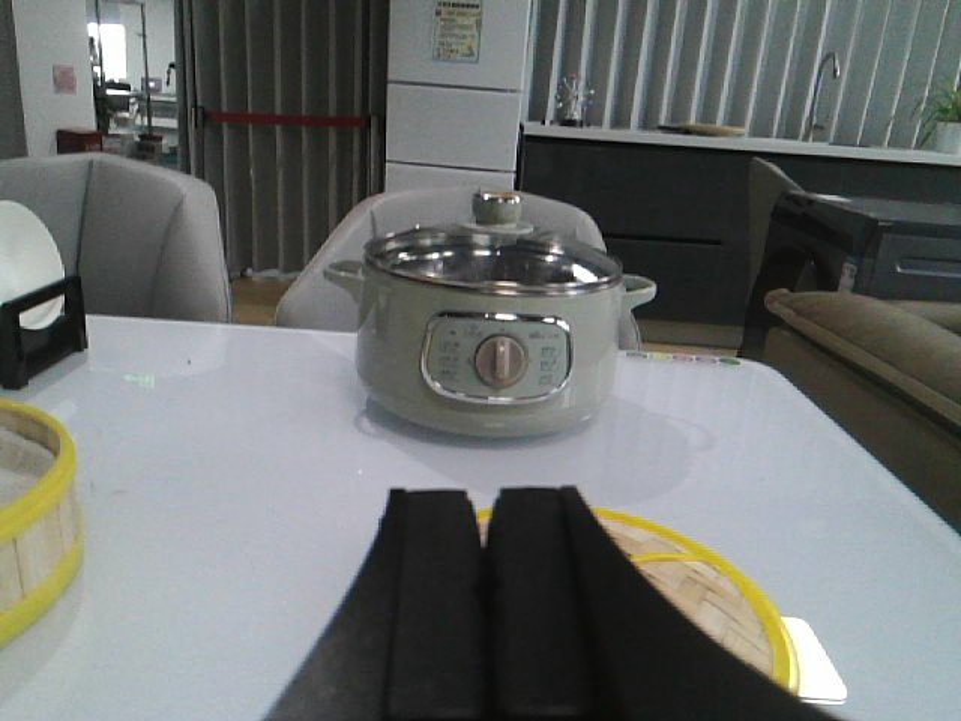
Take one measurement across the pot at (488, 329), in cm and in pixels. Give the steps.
True span ≈ 18.2 cm
Edge pixels: (480, 434), (493, 232)
Apparent span = sqrt((493 - 480)^2 + (434 - 232)^2) = 202 px
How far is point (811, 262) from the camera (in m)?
1.999
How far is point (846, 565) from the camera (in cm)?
50.6
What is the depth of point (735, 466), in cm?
63.8
